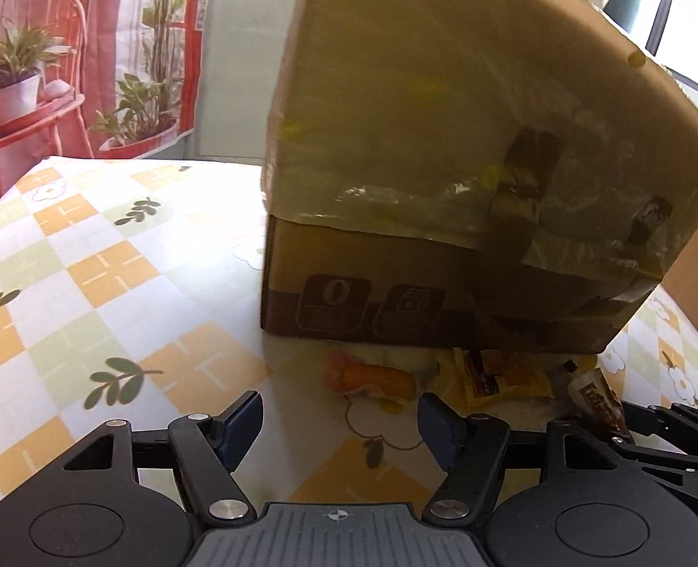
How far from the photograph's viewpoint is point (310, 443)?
0.544ft

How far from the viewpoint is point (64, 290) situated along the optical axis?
0.192 meters

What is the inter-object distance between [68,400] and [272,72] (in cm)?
143.4

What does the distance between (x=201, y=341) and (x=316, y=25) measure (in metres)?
0.165

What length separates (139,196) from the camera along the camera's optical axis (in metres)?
0.287

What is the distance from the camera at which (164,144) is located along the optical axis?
3.378 ft

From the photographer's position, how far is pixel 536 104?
12.4 centimetres

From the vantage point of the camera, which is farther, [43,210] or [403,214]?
[43,210]

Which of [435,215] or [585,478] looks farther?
[435,215]

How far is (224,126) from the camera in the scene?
53.90 inches

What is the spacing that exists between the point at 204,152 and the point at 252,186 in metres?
1.279

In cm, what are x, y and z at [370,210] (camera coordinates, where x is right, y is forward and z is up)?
(0.9, 15.4, 3.1)

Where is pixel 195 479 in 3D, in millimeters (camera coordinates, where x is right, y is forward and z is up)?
(-32, 65, -40)

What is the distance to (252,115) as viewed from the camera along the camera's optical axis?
1364 mm

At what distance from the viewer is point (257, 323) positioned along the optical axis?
214 mm

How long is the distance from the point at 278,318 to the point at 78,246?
0.170 m

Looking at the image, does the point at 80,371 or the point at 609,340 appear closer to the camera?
the point at 80,371

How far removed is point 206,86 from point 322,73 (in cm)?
143.5

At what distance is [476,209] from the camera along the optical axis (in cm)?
15.6

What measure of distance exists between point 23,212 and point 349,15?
1.053ft

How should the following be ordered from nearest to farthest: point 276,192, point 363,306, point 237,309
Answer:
point 276,192 < point 363,306 < point 237,309

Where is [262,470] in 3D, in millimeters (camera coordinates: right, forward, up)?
(-39, 150, -84)

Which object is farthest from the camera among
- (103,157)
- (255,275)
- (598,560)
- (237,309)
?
(103,157)
